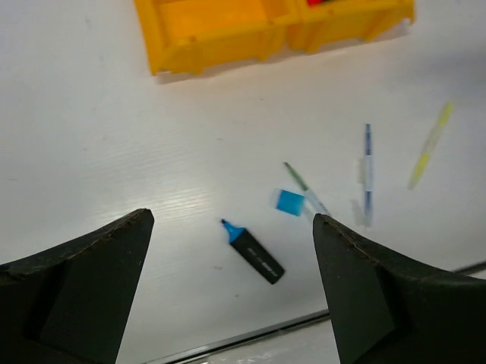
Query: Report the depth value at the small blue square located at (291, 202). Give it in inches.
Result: 15 inches
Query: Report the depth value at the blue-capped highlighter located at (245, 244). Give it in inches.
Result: 14 inches
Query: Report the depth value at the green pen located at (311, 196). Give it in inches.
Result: 15 inches
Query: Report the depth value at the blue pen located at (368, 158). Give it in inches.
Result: 16 inches
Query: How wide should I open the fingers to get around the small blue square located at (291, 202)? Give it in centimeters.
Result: 3 centimeters
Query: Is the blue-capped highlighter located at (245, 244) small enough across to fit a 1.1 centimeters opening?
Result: nope
